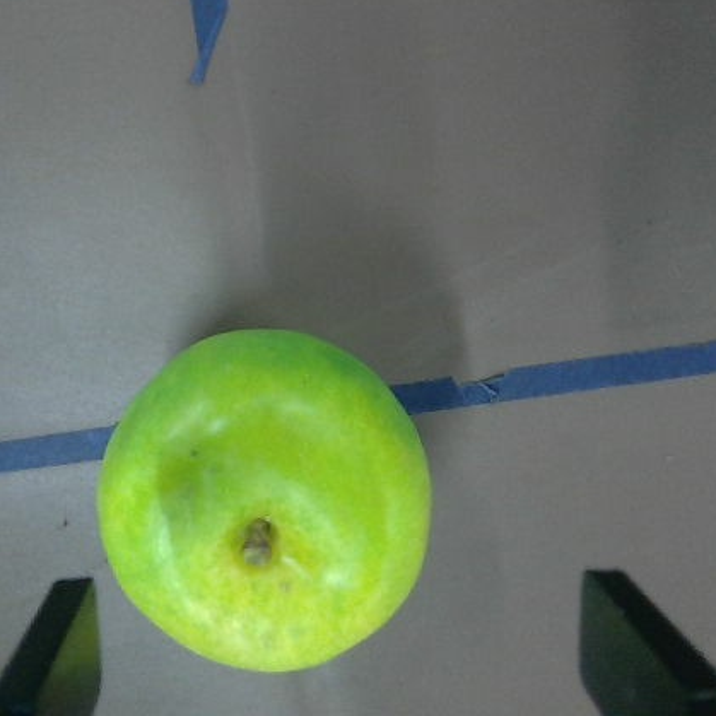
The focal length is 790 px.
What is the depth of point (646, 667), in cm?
11.8
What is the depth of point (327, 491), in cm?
17.8
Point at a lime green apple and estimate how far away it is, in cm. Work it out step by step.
Location: (265, 486)
Edges: (142, 391), (394, 611)
Size in the image = √((394 - 142)² + (611 - 391)²) = 335 px
Real size ≈ 7.9 cm
Depth = focal length · real size / size in the image = 790 · 7.9 / 335 = 18.6 cm
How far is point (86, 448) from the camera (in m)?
0.241
